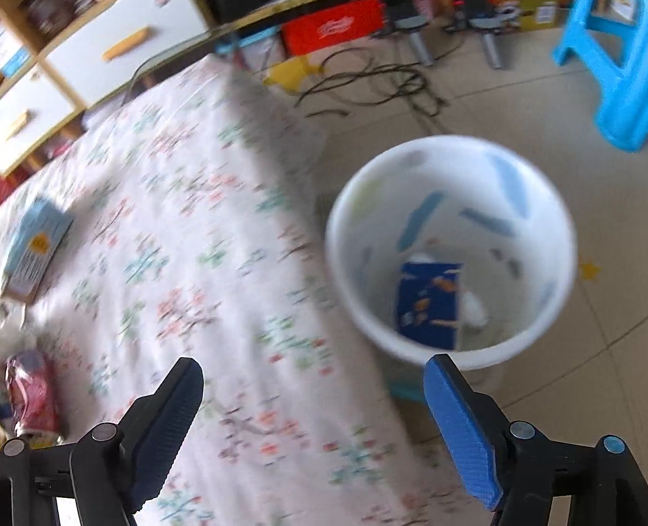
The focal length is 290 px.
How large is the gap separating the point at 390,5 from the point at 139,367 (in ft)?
3.030

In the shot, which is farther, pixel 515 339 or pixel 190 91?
pixel 190 91

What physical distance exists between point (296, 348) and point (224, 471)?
0.103 metres

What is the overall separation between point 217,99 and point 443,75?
60.6 centimetres

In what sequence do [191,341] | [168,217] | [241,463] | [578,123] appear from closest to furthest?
1. [241,463]
2. [191,341]
3. [168,217]
4. [578,123]

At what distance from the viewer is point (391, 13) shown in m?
0.656

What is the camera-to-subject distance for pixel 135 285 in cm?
26.5

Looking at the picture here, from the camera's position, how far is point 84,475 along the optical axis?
1.86 inches

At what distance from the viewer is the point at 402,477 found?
170 millimetres

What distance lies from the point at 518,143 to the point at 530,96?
0.183m

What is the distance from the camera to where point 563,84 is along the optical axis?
613 mm

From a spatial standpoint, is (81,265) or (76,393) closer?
(76,393)

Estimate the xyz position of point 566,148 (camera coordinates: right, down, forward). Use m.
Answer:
(0.522, -0.246, 0.545)

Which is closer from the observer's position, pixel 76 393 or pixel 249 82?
pixel 76 393

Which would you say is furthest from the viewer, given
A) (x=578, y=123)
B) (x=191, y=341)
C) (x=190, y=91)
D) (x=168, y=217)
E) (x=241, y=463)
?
(x=578, y=123)

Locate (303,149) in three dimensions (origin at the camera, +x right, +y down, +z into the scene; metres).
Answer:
(-0.029, -0.162, 0.458)

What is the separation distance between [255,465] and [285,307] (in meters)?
0.112

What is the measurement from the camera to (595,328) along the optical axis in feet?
1.358

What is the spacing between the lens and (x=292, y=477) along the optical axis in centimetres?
17.9

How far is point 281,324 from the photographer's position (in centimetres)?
22.3

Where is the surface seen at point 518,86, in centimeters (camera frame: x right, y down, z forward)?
(48.1, -43.3, 63.3)

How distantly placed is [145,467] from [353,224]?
0.773 ft

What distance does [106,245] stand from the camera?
295mm
